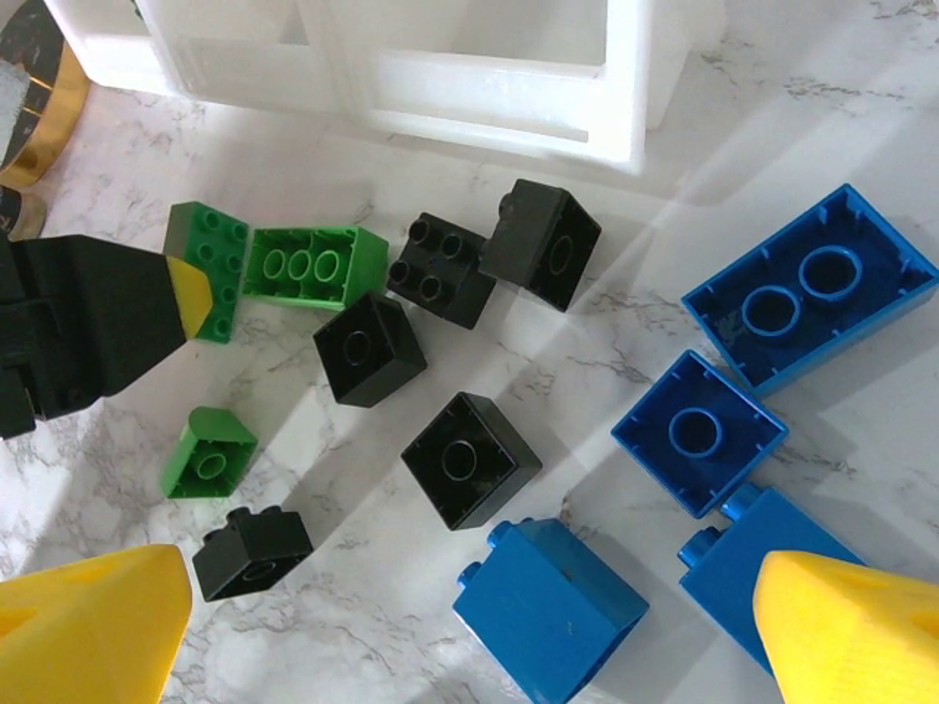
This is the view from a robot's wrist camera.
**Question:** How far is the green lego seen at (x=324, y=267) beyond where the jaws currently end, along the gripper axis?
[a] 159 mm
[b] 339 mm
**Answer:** a

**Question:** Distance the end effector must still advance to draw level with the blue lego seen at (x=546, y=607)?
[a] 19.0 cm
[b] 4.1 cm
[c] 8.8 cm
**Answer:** b

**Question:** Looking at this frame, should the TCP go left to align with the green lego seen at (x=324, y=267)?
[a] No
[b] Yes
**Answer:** b

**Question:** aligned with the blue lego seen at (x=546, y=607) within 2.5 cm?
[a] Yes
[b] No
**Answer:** b

